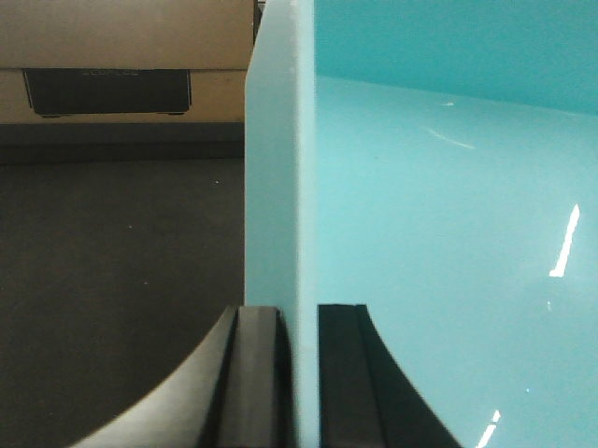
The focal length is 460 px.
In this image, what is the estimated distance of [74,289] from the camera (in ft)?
2.016

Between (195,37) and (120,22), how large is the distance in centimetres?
11.3

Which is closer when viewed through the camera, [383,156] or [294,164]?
[294,164]

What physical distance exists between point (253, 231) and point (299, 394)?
0.120 meters

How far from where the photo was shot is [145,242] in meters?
0.703

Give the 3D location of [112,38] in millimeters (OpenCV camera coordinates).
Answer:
(-264, -251, 700)

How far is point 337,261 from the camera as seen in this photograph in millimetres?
214

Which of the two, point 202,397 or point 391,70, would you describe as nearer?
point 202,397

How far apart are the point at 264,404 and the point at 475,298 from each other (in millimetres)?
169

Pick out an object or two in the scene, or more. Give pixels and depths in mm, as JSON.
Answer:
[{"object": "blue bin", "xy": [439, 214], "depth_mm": 228}]

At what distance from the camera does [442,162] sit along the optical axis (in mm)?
236

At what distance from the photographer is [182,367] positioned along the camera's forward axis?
8.8 centimetres

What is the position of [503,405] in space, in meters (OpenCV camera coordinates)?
(0.096, 0.090, 0.207)

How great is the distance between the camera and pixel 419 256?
22.0 cm

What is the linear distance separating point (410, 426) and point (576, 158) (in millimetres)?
240

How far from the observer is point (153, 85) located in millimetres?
756

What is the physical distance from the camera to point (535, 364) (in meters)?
0.218

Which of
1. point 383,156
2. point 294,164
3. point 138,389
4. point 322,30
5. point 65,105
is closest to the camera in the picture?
point 294,164
